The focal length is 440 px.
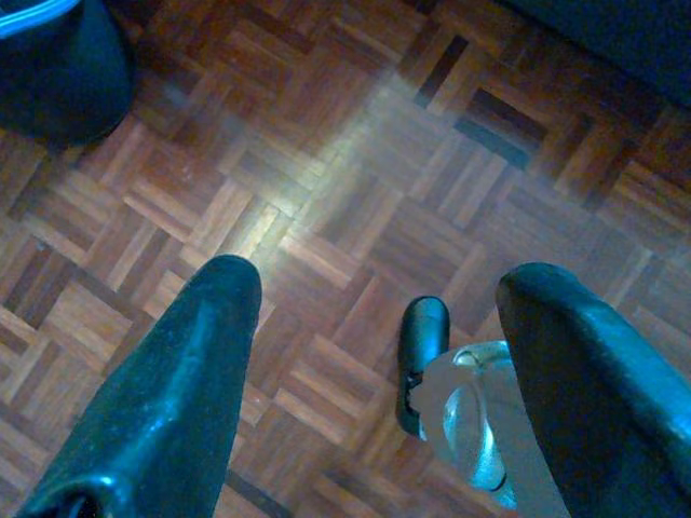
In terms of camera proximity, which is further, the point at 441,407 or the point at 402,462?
the point at 402,462

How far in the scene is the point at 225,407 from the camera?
0.228ft

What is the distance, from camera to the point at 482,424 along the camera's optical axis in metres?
0.280

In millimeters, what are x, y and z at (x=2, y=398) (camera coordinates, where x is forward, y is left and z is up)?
(688, 545, -225)

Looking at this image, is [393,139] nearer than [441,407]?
No

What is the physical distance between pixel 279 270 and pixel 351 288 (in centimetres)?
11.5

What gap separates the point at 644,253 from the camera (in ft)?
2.125

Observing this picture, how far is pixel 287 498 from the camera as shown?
653 mm

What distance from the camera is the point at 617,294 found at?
2.121 ft

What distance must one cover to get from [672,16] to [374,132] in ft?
1.280

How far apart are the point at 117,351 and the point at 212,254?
215 millimetres

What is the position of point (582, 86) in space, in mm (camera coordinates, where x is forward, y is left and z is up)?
(658, -366, 263)

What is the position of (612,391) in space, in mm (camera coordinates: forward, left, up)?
(60, -38, -19)

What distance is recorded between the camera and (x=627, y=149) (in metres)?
0.652

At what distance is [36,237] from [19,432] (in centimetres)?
30.9

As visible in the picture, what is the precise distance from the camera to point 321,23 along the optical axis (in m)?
0.685

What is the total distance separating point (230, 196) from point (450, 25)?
43.7 cm

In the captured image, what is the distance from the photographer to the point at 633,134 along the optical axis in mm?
652

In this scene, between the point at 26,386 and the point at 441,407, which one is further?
the point at 26,386

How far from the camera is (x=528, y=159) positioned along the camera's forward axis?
2.161ft

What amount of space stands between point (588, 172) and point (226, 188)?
55.9 cm
